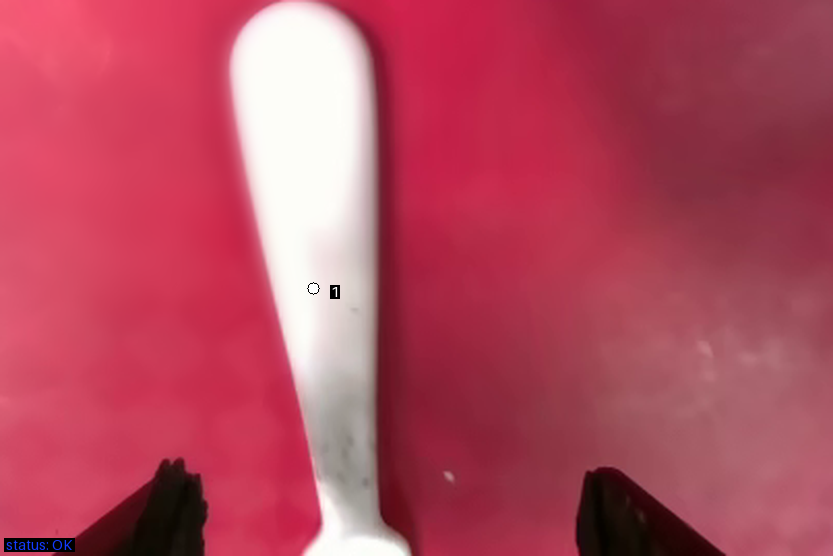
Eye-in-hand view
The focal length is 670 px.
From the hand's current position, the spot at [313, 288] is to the left.
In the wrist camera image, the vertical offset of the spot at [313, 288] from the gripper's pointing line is 0.016 m up.
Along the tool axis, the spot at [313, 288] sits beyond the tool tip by 0.036 m.
